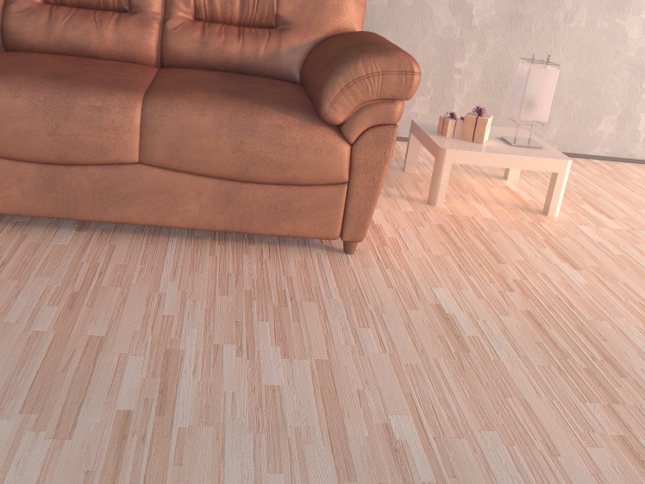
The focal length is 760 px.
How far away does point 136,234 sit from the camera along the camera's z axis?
241 cm

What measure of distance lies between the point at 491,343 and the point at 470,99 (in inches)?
92.9

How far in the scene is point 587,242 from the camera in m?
2.90

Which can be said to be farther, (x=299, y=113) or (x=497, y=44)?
(x=497, y=44)

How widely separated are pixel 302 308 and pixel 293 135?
539mm

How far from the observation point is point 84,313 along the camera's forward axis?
1876mm

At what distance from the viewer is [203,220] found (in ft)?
7.73

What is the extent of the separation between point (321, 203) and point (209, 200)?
0.34 m

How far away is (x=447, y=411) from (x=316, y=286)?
66 centimetres

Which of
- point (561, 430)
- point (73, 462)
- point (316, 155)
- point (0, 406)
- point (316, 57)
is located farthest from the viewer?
point (316, 57)

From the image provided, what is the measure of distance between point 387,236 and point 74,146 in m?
1.10

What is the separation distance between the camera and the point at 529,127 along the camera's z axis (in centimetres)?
421

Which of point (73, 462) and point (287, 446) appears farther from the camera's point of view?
point (287, 446)

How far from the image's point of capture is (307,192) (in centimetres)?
237

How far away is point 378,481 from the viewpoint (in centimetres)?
142

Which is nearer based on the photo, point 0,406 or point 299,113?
point 0,406

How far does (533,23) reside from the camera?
4.00 metres

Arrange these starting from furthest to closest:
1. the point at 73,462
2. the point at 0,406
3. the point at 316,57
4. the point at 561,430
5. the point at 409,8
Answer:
1. the point at 409,8
2. the point at 316,57
3. the point at 561,430
4. the point at 0,406
5. the point at 73,462

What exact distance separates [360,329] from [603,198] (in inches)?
77.9

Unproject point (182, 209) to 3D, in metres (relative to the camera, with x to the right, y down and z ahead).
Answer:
(-0.43, -0.10, 2.34)

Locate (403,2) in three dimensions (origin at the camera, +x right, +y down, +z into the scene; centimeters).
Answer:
(41, -121, 389)

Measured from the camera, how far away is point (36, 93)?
2170mm

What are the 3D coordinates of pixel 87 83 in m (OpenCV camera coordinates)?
(-0.70, -0.47, 2.26)
